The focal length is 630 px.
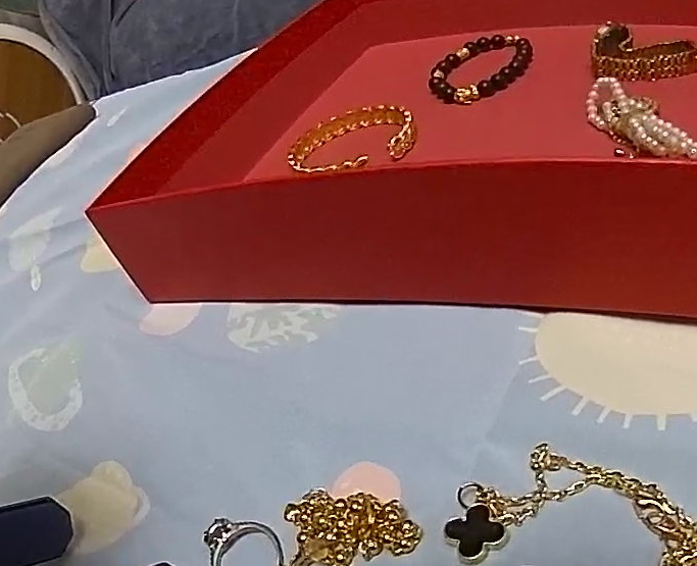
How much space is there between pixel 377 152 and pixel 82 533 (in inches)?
7.63

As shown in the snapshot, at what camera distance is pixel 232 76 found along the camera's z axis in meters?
0.29

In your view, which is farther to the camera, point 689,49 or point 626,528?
point 689,49

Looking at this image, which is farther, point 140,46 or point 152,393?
point 140,46

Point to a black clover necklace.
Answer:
(476,533)

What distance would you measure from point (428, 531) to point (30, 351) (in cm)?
22.0

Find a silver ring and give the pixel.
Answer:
(243,558)

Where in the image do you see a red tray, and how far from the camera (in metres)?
(493, 252), 0.165 metres

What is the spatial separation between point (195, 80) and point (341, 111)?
0.679 ft

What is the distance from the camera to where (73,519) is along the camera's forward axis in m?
0.18

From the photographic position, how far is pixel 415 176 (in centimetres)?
15.8

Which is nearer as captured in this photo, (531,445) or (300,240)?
(531,445)

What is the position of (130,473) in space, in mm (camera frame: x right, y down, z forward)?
(-72, 56, 187)

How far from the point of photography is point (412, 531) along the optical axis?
0.14 metres

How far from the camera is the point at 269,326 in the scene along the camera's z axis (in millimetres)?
213

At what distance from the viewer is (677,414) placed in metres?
0.13

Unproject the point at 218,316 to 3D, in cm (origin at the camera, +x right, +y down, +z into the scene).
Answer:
(-4.8, 1.1, 22.9)

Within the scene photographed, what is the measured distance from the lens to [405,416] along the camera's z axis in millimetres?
163

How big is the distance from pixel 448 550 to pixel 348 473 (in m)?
0.04

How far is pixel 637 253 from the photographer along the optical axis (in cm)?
14.4
